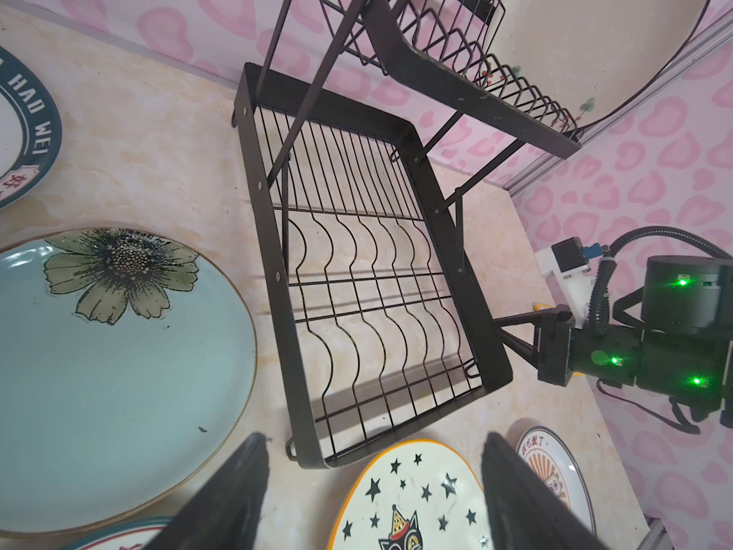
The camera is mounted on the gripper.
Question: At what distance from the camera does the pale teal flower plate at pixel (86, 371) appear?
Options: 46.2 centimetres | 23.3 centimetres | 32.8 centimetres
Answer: 23.3 centimetres

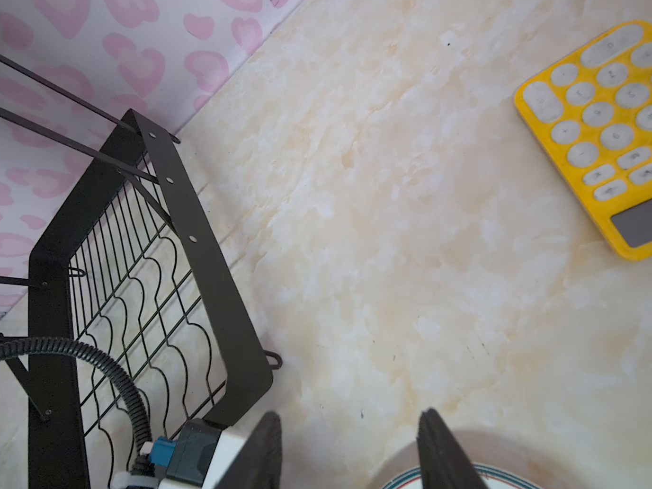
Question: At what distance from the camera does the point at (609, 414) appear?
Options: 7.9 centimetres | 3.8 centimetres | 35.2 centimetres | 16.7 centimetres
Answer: 16.7 centimetres

